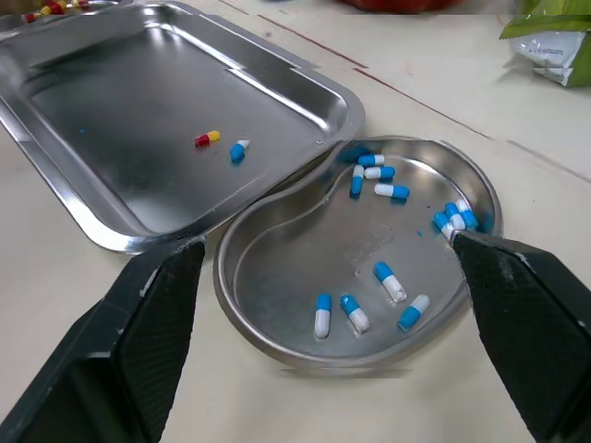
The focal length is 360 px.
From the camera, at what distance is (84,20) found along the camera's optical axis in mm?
356

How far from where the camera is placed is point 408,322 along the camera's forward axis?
17.8 cm

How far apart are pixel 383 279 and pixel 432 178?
8.7 cm

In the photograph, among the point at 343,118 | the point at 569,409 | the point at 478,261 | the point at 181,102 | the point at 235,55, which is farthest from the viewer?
the point at 235,55

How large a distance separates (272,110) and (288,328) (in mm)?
190

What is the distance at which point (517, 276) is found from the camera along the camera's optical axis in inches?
2.86

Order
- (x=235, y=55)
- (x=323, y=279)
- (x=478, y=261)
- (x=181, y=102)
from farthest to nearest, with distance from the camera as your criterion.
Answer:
(x=235, y=55) → (x=181, y=102) → (x=323, y=279) → (x=478, y=261)

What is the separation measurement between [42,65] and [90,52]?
0.150 ft

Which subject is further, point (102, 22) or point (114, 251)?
point (102, 22)

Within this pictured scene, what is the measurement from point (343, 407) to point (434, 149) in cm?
17.4

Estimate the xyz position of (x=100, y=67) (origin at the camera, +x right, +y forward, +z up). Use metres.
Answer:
(-0.188, 0.341, 0.148)

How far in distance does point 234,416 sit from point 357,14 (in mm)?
419

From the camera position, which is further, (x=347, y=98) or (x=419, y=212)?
(x=347, y=98)

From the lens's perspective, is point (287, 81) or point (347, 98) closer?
point (347, 98)

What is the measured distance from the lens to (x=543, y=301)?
65 millimetres

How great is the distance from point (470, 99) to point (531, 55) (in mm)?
74

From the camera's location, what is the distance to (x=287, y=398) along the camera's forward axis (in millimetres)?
159

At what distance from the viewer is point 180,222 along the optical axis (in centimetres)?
22.4

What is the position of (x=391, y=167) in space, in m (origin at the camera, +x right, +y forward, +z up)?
(0.065, 0.245, 0.038)

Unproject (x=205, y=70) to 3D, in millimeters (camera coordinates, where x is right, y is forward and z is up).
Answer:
(-86, 336, 143)

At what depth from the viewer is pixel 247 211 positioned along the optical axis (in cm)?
20.7

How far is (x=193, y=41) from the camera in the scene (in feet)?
1.22

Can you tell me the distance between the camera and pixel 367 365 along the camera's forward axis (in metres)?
0.16
